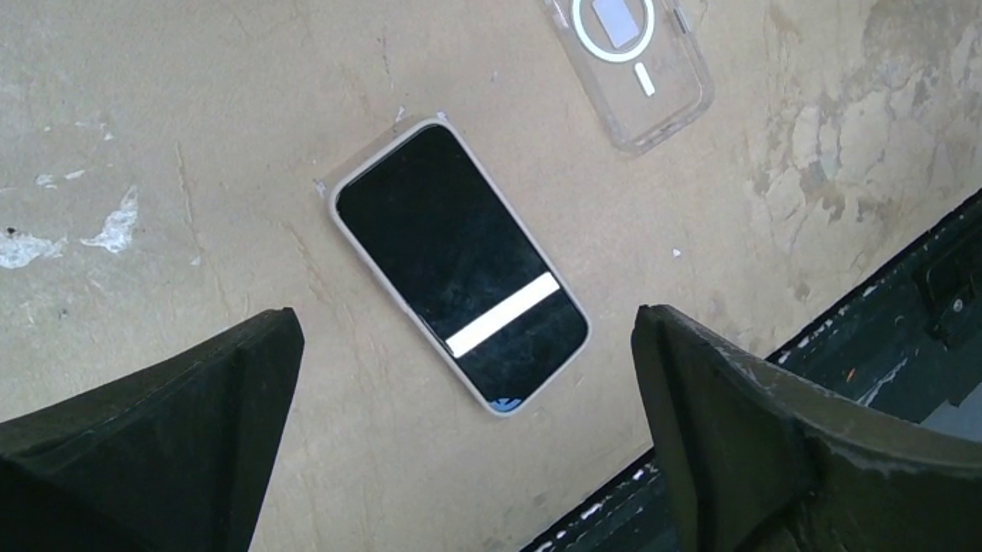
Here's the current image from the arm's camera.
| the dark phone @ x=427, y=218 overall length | 14.5 cm |
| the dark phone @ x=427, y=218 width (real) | 7.0 cm |
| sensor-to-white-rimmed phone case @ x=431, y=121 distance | 30.1 cm |
